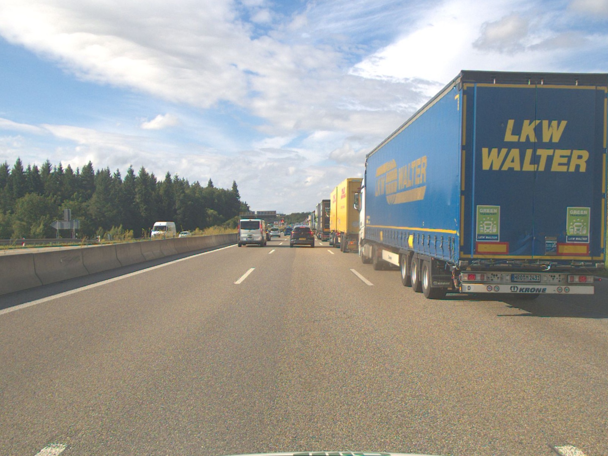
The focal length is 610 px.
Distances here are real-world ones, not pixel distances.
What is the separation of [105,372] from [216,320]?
12.2ft

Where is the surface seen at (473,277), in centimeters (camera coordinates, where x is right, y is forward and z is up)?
(294, 1060, -83)

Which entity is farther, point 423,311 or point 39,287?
point 39,287

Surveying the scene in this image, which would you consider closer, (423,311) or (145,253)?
(423,311)

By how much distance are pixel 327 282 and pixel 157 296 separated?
5108 mm

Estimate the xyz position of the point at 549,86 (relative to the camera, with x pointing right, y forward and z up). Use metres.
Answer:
(4.13, 10.26, 2.27)

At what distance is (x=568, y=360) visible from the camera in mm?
7193

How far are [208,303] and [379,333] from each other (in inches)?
177

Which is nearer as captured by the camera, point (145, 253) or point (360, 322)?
point (360, 322)

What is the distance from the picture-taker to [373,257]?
22.3 metres

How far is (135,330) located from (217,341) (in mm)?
1598

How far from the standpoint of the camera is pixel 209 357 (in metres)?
7.34

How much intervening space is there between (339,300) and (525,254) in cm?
407

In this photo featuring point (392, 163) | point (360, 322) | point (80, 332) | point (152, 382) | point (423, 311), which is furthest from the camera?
point (392, 163)

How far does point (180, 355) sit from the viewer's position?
7335 millimetres

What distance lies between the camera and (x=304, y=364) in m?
6.84

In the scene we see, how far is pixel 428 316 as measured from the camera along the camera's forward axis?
1042 cm

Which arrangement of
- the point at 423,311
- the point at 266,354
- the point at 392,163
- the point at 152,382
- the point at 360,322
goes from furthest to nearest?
the point at 392,163, the point at 423,311, the point at 360,322, the point at 266,354, the point at 152,382

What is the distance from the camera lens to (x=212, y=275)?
19.3m

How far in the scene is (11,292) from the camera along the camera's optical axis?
45.3ft

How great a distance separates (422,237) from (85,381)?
886 centimetres

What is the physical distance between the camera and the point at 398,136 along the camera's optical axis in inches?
671

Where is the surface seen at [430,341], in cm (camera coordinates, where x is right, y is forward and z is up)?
(170, 826, -146)
